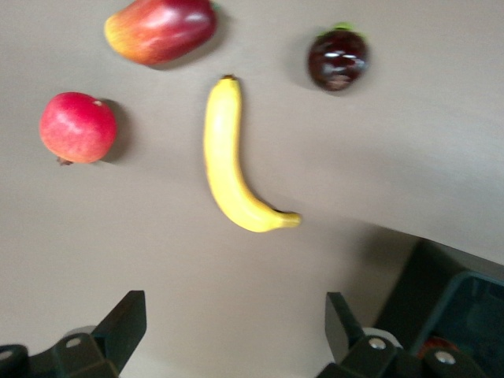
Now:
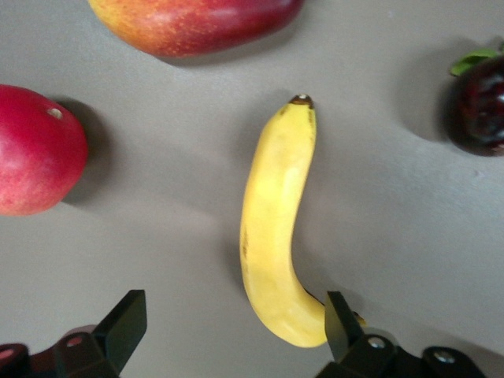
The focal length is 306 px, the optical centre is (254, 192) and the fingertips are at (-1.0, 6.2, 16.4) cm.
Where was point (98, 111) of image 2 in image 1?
[120, 103]
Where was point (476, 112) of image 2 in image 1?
[318, 65]
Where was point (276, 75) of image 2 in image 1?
[216, 66]
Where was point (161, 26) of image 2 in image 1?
[145, 48]
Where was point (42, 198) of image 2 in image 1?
[95, 148]
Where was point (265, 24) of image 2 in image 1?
[199, 38]
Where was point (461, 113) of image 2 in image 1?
[311, 67]
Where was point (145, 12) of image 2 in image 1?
[136, 43]
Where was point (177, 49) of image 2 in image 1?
[155, 59]
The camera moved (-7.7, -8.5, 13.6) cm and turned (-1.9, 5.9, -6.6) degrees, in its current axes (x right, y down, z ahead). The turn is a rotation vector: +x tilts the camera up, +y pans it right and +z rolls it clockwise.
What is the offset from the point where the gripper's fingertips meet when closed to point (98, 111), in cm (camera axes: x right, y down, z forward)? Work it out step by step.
Match in image 1: (120, 103)
Lens distortion: small
Corrected for the turn = (120, 103) rotated by (1.9, -5.9, 6.6) degrees = (91, 69)
Disparity in y = 69 - 111 = -42 px
Pixels from centre = 69 - 192 = -123 px
Depth = (focal length · move down - pixels from centre · move ahead) / disparity = (306 · (-8.5) - (-123) · 13.6) / (-42) = (-2601 - (-1672.8)) / (-42) = -928.2 / (-42) = 22.1 cm
Right of the camera = (x - centre x) · depth / focal length = (98 - 254) · 22.1 / 306 = -11.3 cm
Down from the camera = (y - centre y) · depth / focal length = (111 - 192) · 22.1 / 306 = -5.9 cm
From the fingertips = (right, down, depth) - fingertips = (-11.3, -5.9, 22.1) - (-1.0, 6.2, 16.4) = (-10.3, -12.1, 5.7) cm
If I closed now, would that point be between the fingertips? no
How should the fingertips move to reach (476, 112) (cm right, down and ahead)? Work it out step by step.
Match in image 1: (318, 65)
Lens distortion: small
Corrected for the turn = (318, 65) rotated by (1.9, -5.9, 6.6) degrees = (301, 62)
Disparity in x = 301 - 476 = -175 px
Pixels from centre = 301 - 254 = 47 px
Depth = (focal length · move right - pixels from centre · move ahead) / disparity = (306 · (-7.7) - 47 · 13.6) / (-175) = (-2356.2 - 639.2) / (-175) = -2995.4 / (-175) = 17.1 cm
Right of the camera ≈ 12.6 cm
Down from the camera ≈ -4.5 cm
From the fingertips = (right, down, depth) - fingertips = (12.6, -4.5, 17.1) - (-1.0, 6.2, 16.4) = (13.6, -10.7, 0.7) cm
If I closed now, would that point be between the fingertips? no
